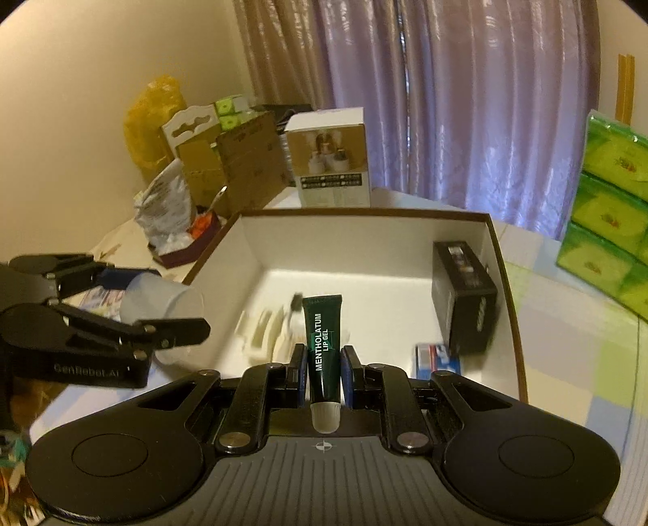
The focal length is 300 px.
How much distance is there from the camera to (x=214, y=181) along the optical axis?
1125mm

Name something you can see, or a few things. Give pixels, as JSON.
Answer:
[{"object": "dark green tube", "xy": [323, 344]}]

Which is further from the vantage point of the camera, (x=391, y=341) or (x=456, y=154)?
(x=456, y=154)

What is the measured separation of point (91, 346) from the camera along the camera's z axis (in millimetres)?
109

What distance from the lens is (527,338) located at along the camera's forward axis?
1.042 feet

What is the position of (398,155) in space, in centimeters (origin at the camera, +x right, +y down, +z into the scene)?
(37.8, -62.2, 139.7)

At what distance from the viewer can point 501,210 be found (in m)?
1.234

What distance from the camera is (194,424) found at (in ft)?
0.208

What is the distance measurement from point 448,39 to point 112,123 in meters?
1.642

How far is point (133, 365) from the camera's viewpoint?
11.8cm

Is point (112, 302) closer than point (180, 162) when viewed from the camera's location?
Yes

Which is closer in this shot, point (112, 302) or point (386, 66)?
point (112, 302)

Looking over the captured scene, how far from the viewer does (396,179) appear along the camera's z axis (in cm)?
150.0

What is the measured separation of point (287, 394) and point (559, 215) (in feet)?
4.668

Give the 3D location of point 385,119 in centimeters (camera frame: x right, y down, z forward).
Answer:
(29.9, -77.5, 129.5)

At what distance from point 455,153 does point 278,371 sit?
4.688ft

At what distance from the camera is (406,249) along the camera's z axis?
38.8cm

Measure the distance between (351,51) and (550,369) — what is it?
1472 mm
